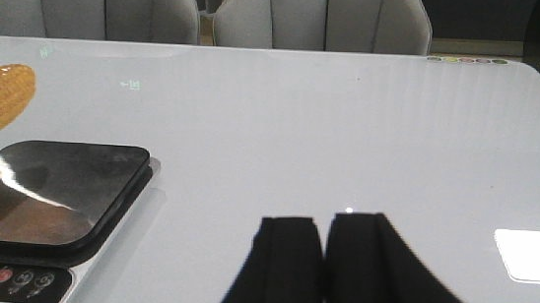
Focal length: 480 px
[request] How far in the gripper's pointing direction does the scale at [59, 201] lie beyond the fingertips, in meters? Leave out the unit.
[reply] 0.231
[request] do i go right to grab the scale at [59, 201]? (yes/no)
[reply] no
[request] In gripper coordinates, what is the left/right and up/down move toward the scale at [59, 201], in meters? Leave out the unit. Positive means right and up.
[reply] -0.199, -0.120
